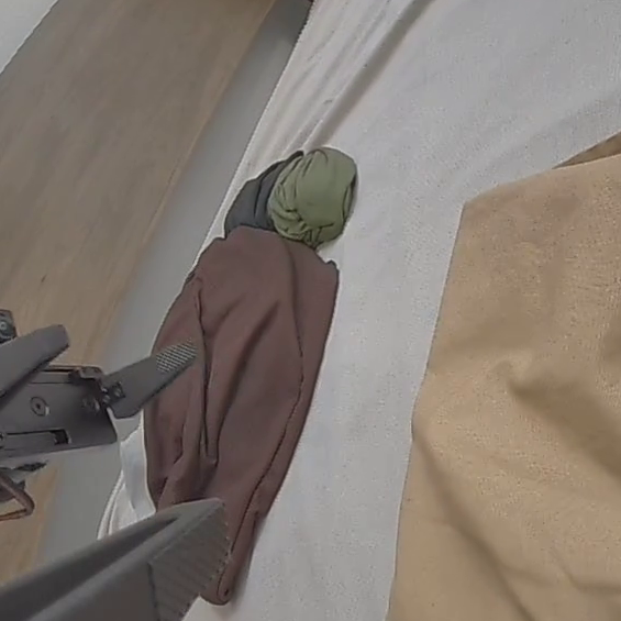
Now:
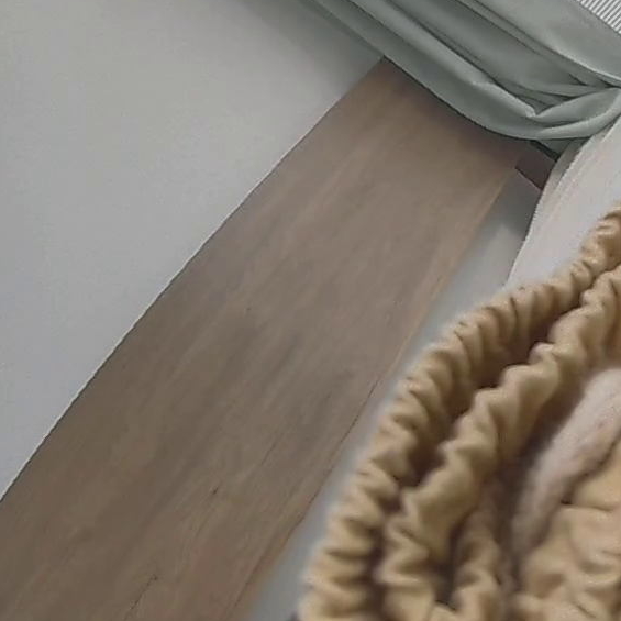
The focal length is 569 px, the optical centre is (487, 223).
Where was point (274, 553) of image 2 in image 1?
[104, 324]
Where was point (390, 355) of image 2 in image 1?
[185, 144]
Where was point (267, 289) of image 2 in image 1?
[67, 99]
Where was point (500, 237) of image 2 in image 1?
[278, 44]
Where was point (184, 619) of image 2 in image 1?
hidden
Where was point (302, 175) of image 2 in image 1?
out of view
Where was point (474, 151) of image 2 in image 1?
out of view
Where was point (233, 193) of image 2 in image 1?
[27, 21]
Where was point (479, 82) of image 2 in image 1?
out of view
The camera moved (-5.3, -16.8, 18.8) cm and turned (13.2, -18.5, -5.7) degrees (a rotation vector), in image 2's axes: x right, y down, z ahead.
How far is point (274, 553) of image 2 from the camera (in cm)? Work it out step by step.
Match in image 1: (104, 324)
Lens distortion: too large to triangulate
Estimated depth ≈ 75.2 cm
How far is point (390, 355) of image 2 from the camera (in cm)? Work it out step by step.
Match in image 1: (185, 144)
Lens distortion: too large to triangulate
Estimated depth ≈ 97.7 cm
